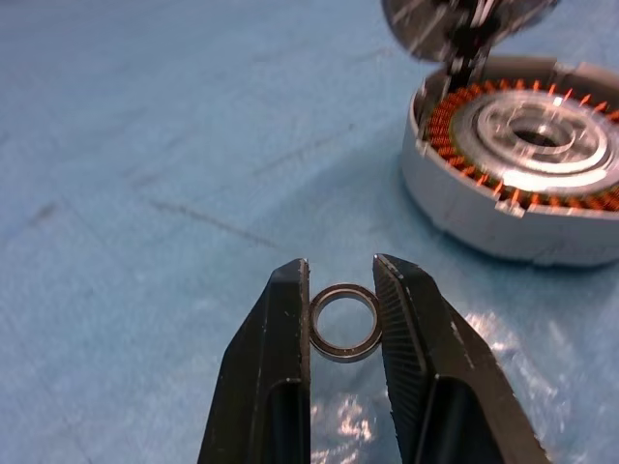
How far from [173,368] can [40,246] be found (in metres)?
0.085

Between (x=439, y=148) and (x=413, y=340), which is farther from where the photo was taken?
(x=439, y=148)

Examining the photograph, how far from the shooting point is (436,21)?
0.461ft

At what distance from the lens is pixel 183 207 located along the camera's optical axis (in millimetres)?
164

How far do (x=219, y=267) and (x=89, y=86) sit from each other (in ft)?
0.544

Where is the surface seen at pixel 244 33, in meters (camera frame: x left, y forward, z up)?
(0.045, 0.257, 0.138)

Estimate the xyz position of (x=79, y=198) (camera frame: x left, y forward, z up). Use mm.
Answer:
(104, 171, 17)

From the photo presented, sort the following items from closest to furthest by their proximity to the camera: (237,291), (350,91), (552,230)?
(552,230) < (237,291) < (350,91)

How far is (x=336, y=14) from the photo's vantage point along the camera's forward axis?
0.264 meters

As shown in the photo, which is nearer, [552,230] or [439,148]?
[552,230]

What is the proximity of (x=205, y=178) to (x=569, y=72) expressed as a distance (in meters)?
0.162

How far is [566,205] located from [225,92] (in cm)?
17.7

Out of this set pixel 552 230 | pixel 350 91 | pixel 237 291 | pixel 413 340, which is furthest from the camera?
pixel 350 91

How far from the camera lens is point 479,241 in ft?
0.426

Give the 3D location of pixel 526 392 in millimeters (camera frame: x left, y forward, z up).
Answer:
(-64, 111, -46)

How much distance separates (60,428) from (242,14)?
273 millimetres

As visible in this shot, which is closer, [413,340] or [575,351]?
[413,340]

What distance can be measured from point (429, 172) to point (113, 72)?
0.694 feet

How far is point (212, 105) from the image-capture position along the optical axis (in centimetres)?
20.8

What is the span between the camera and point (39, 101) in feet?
0.725

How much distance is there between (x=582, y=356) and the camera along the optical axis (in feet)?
0.384

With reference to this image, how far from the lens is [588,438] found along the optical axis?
104 millimetres

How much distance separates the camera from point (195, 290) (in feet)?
0.453
